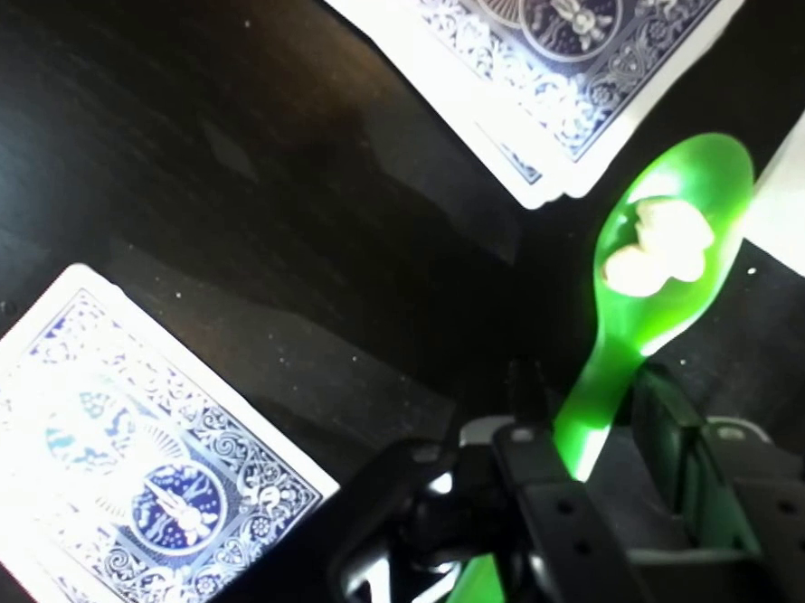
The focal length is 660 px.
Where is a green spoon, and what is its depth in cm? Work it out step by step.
Position in the image: (702, 173)
Opposite edges: (593, 264), (685, 329)
Span in pixels = sqrt((685 - 593)**2 + (329 - 264)**2) = 113 px
Real span ~ 2.7 cm
Distance = focal length * real span / span in pixels = 660 * 2.7 / 113 = 15.8 cm
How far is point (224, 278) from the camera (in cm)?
16.7
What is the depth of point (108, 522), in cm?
17.0
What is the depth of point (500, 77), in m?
0.160
